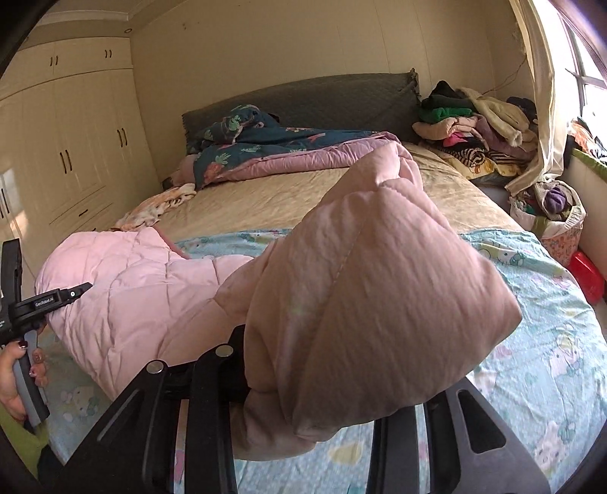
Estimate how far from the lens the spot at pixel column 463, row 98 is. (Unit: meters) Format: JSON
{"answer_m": 1.085}
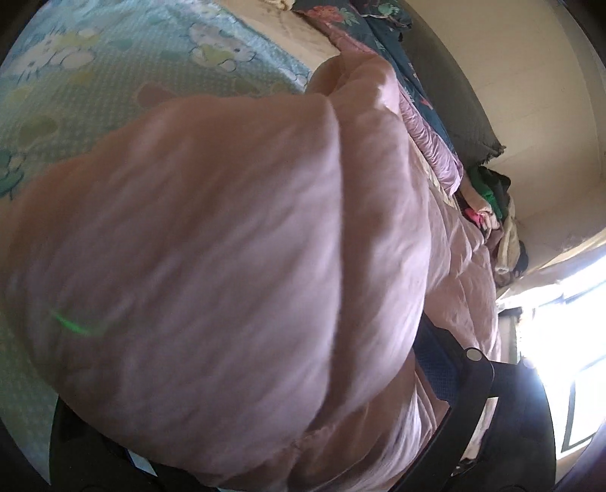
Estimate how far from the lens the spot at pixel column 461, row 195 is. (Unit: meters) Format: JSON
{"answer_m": 1.401}
